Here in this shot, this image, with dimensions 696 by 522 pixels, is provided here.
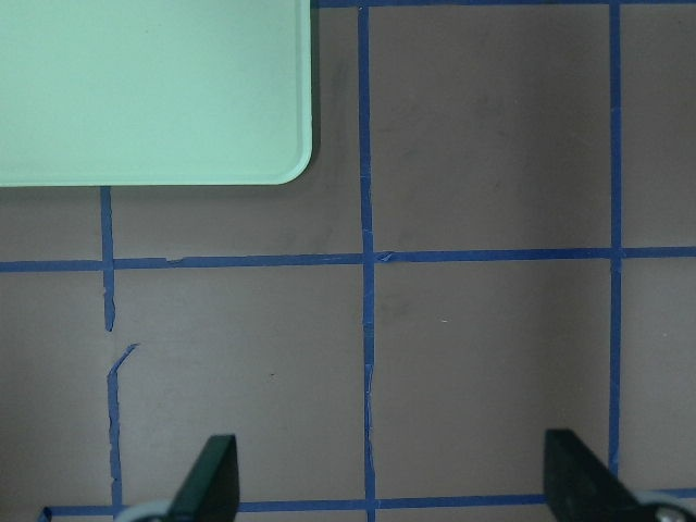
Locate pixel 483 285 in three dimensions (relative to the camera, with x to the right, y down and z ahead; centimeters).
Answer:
(12.9, 2.2, 48.7)

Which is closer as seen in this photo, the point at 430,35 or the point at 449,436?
the point at 430,35

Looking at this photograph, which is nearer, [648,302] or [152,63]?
[152,63]

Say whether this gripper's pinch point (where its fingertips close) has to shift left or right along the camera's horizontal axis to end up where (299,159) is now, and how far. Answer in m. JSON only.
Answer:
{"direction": "left", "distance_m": 0.059}

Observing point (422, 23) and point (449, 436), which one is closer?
point (422, 23)

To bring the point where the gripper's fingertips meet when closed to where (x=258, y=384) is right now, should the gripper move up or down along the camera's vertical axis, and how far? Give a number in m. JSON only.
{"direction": "down", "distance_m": 0.060}

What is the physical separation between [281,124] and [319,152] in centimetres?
4.3

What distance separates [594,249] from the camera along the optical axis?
19.15 inches

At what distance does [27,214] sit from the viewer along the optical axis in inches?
18.58

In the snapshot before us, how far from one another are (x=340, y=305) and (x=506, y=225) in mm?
176

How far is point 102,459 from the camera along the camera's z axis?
49.3cm

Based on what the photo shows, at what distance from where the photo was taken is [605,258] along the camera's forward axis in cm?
48.7

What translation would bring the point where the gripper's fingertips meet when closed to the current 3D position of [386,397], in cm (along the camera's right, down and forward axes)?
(2.4, 7.4, 33.3)

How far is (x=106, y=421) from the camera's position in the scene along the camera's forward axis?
490 mm

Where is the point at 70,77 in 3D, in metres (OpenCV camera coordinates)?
(-0.256, -0.170, 0.461)

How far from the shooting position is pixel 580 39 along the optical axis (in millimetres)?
470

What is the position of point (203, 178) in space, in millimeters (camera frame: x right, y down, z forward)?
(-136, -78, 471)

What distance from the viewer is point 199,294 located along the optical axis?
1.582 feet

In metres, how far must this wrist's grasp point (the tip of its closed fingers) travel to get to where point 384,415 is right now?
0.348

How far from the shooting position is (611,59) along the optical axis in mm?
472

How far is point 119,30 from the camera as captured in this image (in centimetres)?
45.9

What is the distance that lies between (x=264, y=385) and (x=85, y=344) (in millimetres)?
176

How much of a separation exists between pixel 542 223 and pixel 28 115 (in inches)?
19.30

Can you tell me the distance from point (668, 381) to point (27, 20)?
69.7 cm

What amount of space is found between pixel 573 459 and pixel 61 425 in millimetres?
507
